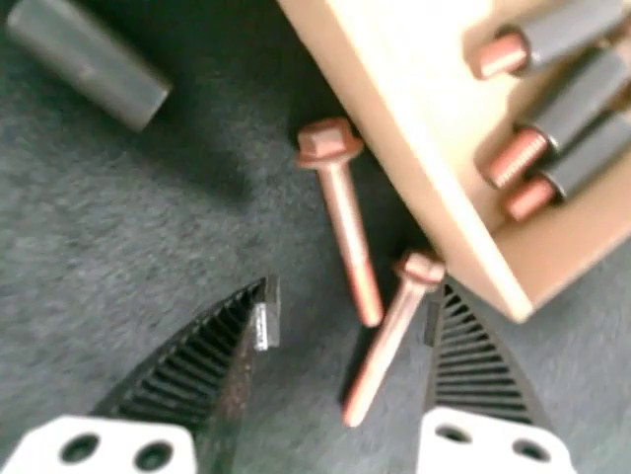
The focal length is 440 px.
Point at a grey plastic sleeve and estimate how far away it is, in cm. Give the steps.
Position in the image: (62, 34)
Edge pixels: (68, 81), (109, 29)
Span in the image = √((109 - 68)² + (81 - 29)²) = 66 px
Physical span ≈ 1.6 cm
Distance from the camera = focal length × physical span / span in the image = 440 × 1.6 / 66 = 10.7 cm
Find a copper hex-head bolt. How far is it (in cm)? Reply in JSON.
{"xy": [327, 143], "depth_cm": 12.8}
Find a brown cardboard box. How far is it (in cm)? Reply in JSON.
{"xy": [412, 73], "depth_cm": 13.9}
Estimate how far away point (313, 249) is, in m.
0.152
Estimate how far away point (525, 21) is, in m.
0.133
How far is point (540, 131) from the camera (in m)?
0.143
